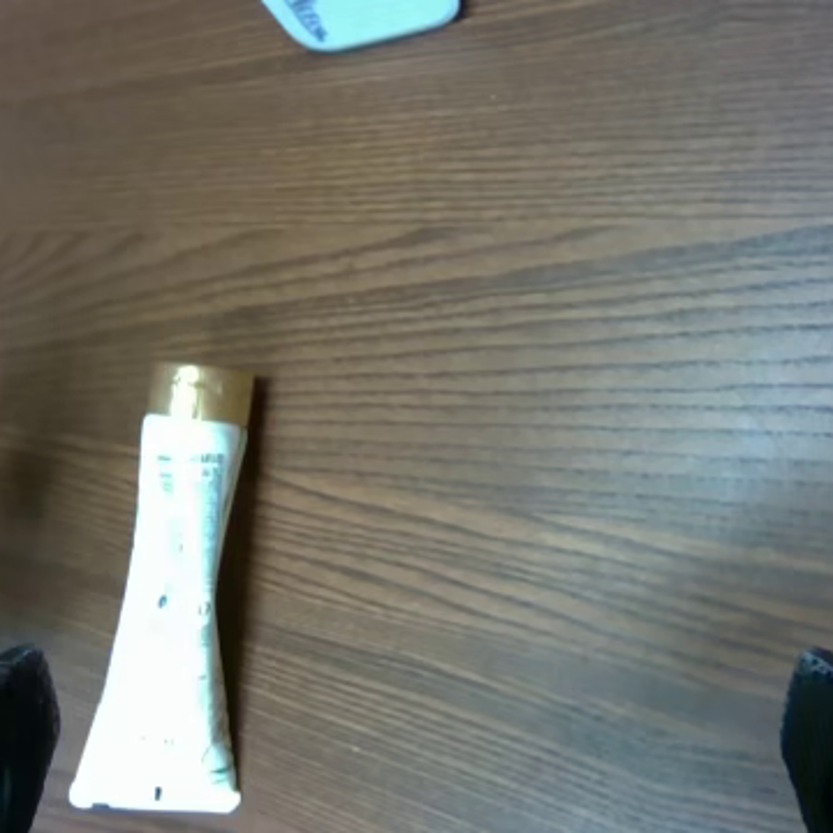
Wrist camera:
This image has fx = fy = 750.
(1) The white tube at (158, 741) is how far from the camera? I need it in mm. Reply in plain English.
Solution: 337 mm or so.
